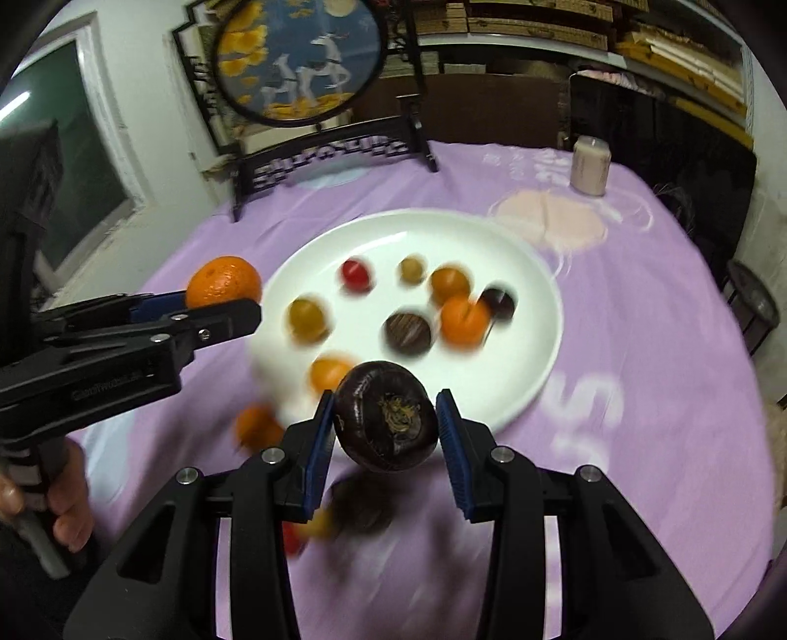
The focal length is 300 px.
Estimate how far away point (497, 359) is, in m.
0.216
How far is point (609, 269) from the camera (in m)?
0.262
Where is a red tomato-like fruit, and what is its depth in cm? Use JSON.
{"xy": [356, 276], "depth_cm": 27.0}
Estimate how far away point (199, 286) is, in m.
0.138
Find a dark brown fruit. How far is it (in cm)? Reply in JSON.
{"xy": [383, 418], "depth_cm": 10.5}
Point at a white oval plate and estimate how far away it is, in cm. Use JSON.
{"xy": [493, 381], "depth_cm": 20.3}
